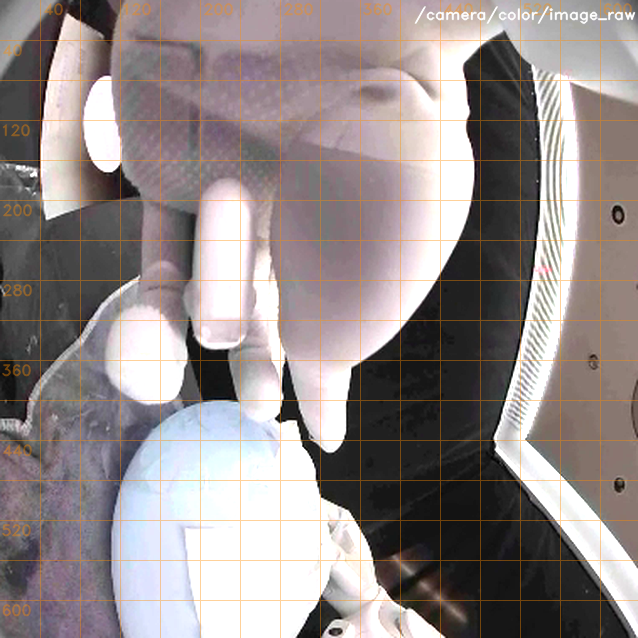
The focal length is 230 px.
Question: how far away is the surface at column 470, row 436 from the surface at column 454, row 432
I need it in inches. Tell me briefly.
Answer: About 7.2 inches apart.

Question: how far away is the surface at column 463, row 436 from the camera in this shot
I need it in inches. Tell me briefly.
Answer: Somewhere near 44.2 inches.

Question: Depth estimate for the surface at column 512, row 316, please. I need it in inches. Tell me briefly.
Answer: Estimated at 41.8 inches.

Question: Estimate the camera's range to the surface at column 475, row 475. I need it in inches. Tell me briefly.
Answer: Approximately 45.3 inches.

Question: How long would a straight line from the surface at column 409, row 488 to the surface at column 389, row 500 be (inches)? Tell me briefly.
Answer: Roughly 5.0 inches.

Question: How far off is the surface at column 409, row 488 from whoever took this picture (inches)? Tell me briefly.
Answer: Maybe 41.2 inches.

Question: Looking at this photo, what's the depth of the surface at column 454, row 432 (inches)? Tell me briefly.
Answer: Somewhere near 42.8 inches.

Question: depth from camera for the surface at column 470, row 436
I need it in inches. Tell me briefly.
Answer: Close to 45.2 inches.

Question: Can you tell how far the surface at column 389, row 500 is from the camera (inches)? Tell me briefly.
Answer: Maybe 40.2 inches.

